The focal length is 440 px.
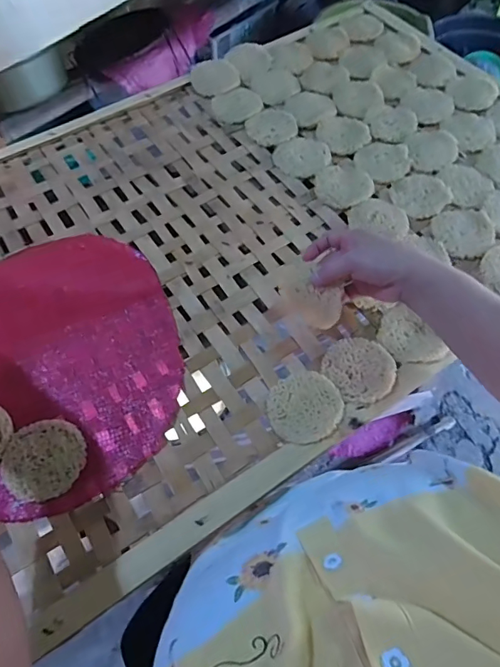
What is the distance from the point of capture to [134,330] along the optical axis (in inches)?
20.48

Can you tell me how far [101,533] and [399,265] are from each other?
0.380 m

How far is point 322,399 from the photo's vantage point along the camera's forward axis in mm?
477

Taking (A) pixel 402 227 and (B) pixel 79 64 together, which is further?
(B) pixel 79 64

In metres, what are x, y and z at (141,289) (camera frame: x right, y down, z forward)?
(-0.134, -0.055, 0.547)

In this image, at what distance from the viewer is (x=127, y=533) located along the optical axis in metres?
0.423

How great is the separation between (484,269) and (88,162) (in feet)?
1.861

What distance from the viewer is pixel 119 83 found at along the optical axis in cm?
157.1

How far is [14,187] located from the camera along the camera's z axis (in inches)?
24.87

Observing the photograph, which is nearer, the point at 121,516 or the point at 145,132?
the point at 121,516

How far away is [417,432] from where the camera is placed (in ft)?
4.526

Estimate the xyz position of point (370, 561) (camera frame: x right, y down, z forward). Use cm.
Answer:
(7.3, 13.9, 26.9)

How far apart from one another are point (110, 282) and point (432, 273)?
36.8 cm

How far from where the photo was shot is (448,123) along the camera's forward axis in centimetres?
67.8

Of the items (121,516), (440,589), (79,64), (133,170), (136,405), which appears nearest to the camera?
(440,589)

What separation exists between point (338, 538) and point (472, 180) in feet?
1.764

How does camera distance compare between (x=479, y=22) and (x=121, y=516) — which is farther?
(x=479, y=22)

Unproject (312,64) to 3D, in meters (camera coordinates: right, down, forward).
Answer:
(0.105, -0.454, 0.749)

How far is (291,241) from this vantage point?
22.95 inches

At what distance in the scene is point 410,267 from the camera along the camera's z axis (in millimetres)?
411

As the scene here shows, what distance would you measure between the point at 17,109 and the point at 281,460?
1.589 metres

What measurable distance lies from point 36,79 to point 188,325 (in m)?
1.419

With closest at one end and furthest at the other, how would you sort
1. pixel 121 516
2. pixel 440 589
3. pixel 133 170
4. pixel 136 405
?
pixel 440 589 → pixel 121 516 → pixel 136 405 → pixel 133 170
